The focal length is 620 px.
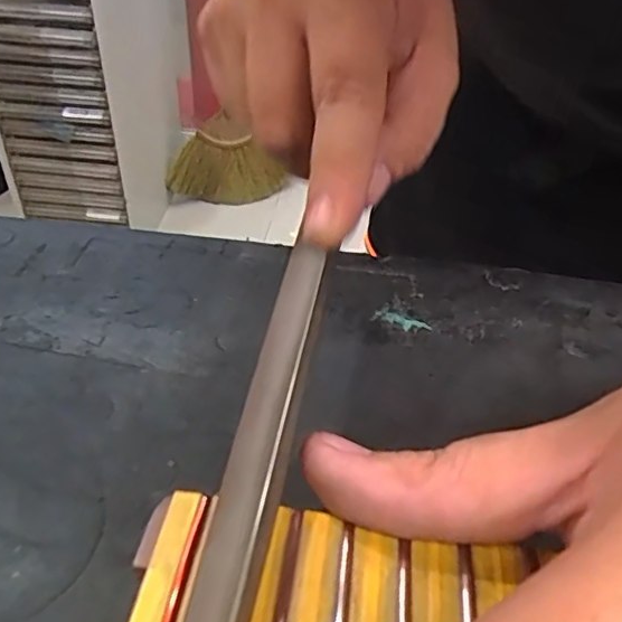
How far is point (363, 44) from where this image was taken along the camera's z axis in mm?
171

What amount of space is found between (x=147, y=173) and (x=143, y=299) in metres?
1.343

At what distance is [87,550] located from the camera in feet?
0.490

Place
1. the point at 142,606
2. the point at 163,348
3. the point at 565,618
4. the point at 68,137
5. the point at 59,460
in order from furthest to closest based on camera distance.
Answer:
the point at 68,137
the point at 163,348
the point at 59,460
the point at 142,606
the point at 565,618

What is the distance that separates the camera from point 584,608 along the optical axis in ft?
0.249

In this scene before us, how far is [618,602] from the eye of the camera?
2.95 inches

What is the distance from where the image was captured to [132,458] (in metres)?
0.168

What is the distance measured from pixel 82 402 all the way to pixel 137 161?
1325mm

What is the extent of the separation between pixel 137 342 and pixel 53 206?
4.314ft

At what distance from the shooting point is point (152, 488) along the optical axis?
0.162 metres

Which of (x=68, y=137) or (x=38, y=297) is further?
(x=68, y=137)

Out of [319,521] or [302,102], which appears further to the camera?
[302,102]

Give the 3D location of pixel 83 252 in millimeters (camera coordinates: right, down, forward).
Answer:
(-87, -23, 234)

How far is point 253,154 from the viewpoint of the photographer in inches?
61.41

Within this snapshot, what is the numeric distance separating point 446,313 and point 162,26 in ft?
4.620

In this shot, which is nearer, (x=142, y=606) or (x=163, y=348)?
(x=142, y=606)

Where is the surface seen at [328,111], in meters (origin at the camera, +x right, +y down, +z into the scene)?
(0.005, -0.056, 0.172)

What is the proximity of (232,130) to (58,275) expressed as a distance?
4.738 feet

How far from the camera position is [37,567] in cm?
14.5

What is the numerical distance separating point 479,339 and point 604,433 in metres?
0.097

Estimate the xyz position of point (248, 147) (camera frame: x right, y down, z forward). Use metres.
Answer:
(-0.161, -0.424, 1.579)

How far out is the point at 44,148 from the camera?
1.283 m

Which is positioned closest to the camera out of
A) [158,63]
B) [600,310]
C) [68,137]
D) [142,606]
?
[142,606]
